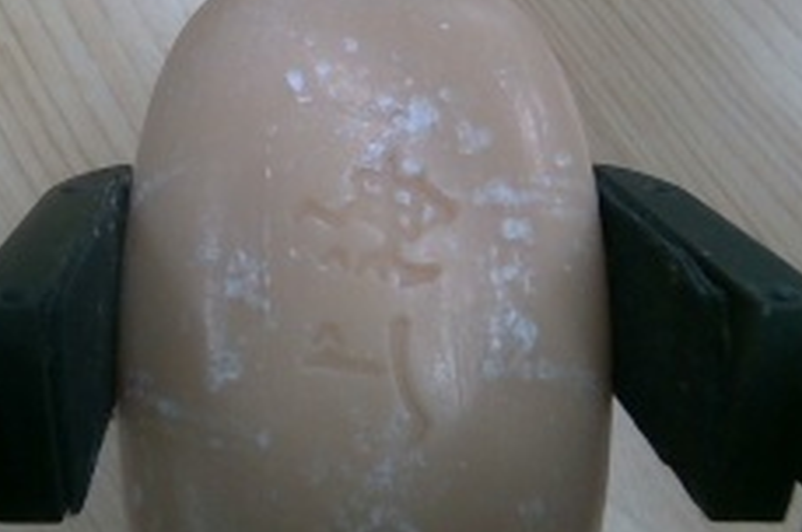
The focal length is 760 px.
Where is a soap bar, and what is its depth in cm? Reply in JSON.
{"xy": [365, 383], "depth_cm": 6.8}
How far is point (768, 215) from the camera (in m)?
0.167
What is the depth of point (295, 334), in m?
0.069
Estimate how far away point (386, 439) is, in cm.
6.7
